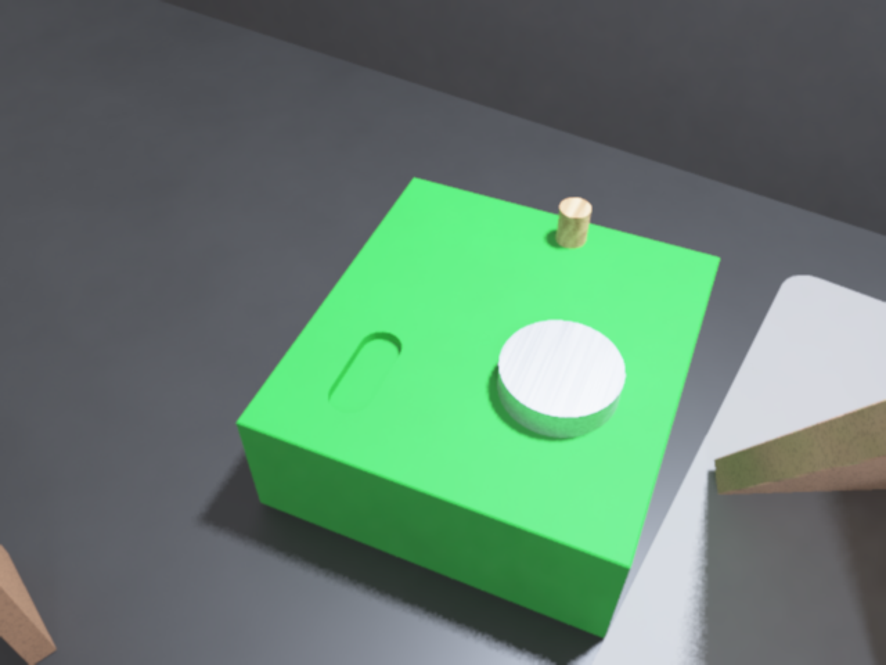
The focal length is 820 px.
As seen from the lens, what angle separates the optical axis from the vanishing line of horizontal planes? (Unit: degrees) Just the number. 48
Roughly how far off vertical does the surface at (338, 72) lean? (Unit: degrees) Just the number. 90
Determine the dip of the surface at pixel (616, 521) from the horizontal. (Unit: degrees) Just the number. 0
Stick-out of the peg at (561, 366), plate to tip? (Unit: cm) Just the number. 1
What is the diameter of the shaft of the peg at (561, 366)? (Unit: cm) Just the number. 4
